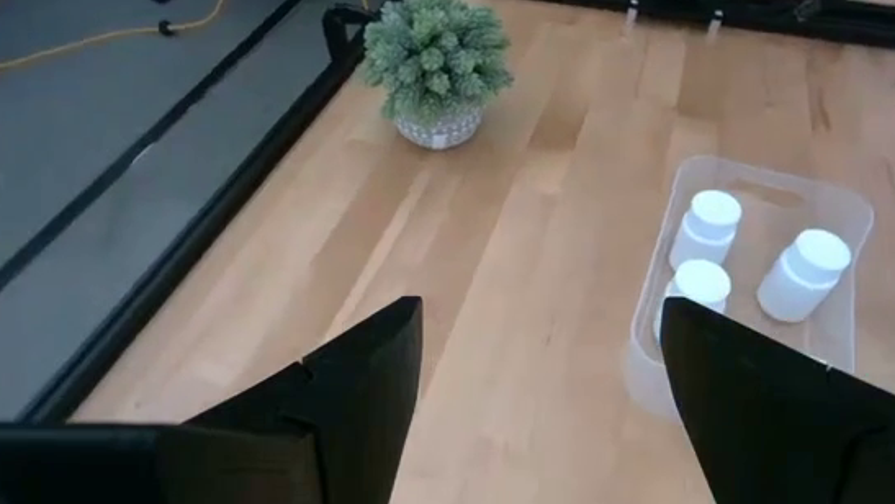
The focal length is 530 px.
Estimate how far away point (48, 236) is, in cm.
173.6
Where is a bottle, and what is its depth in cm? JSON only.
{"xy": [812, 262], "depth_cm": 37.5}
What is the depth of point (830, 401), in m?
0.062
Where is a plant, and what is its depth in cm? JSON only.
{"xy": [434, 43], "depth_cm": 48.3}
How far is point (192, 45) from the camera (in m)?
2.552
